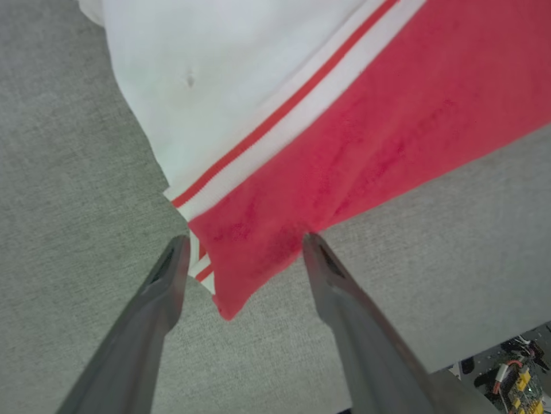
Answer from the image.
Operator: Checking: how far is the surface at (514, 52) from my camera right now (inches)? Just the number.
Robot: 5.2
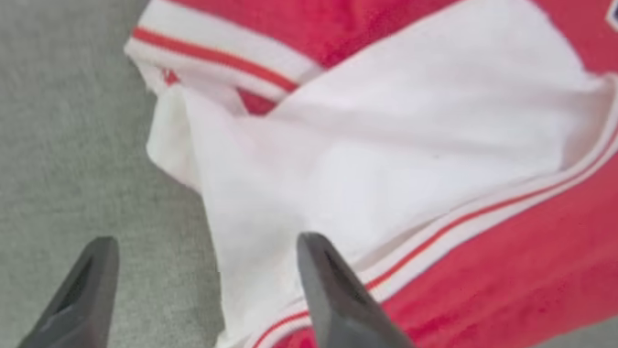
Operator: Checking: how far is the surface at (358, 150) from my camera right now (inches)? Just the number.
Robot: 5.7
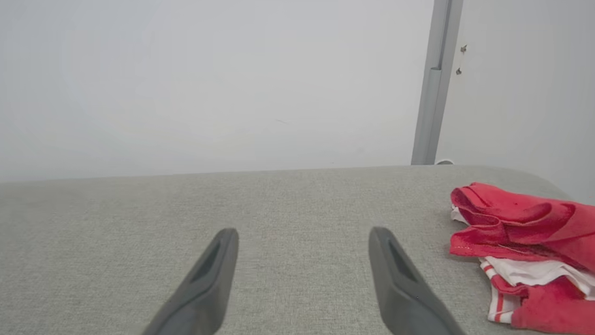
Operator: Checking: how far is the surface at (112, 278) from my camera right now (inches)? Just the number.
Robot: 10.8
